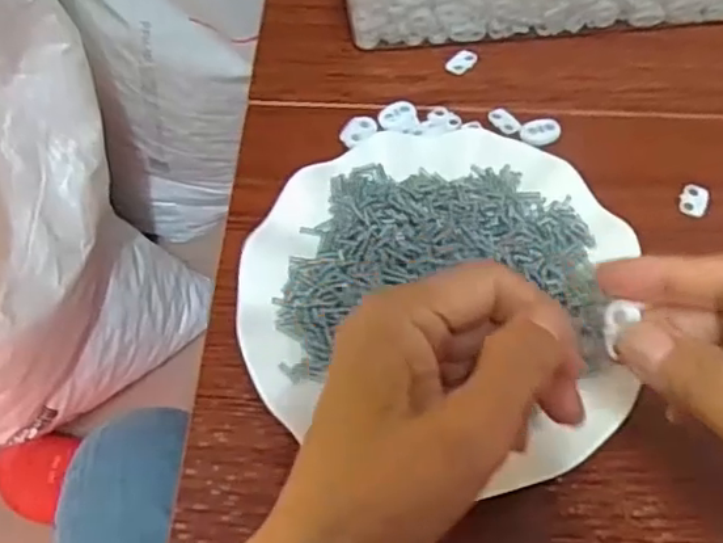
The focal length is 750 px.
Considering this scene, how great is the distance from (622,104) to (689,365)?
238 millimetres

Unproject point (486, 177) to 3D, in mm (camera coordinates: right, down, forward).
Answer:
(64, -48, 384)

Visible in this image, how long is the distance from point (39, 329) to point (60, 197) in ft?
0.405

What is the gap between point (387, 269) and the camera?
359 mm

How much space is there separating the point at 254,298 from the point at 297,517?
0.463 feet

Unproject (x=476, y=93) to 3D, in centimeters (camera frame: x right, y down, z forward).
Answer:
(6.7, -10.4, 44.1)

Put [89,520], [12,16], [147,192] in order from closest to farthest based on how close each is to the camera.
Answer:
[89,520], [12,16], [147,192]

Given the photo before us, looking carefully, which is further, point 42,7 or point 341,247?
point 42,7

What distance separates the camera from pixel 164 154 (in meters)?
0.855

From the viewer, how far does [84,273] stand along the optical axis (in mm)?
728

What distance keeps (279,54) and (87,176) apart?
32.7 cm

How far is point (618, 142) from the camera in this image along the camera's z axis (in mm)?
420

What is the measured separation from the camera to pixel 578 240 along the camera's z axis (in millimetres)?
363

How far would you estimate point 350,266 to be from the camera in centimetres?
36.0

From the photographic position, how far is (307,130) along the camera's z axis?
0.422m

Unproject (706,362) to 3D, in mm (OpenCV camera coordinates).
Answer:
(109, 29, 236)

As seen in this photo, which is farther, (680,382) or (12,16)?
(12,16)

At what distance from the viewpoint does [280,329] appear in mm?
344

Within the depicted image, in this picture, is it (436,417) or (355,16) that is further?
(355,16)

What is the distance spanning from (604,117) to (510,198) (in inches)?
3.83

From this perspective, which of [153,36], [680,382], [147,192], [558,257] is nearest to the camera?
[680,382]

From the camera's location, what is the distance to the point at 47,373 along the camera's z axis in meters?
0.705

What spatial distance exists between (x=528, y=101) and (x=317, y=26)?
140 millimetres
